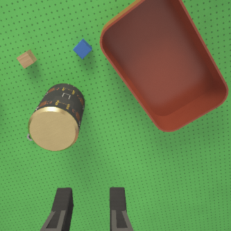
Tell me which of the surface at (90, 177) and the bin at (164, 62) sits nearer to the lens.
the bin at (164, 62)
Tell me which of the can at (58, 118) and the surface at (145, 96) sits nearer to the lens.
the can at (58, 118)
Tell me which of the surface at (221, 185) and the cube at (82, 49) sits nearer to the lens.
the cube at (82, 49)
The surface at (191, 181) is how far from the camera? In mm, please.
~536 mm
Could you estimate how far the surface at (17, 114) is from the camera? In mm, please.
~456 mm
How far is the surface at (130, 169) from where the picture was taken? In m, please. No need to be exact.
~0.52 m
